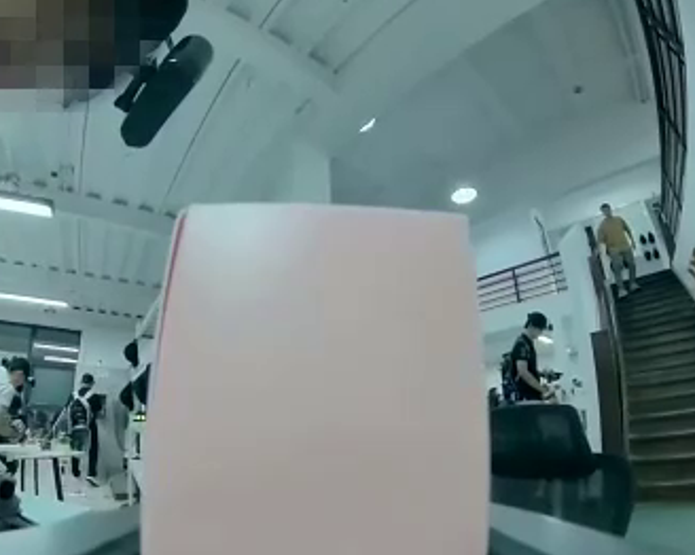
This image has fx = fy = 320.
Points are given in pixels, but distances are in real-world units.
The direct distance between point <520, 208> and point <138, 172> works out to 24.7 feet.
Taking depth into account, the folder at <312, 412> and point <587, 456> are 2.6 feet apart.
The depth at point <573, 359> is 17.1 feet.
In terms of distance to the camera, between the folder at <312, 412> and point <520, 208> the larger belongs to point <520, 208>.
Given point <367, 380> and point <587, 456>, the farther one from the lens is point <587, 456>.
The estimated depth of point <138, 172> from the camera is 7.1 feet.
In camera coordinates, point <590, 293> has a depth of 8.3 feet.
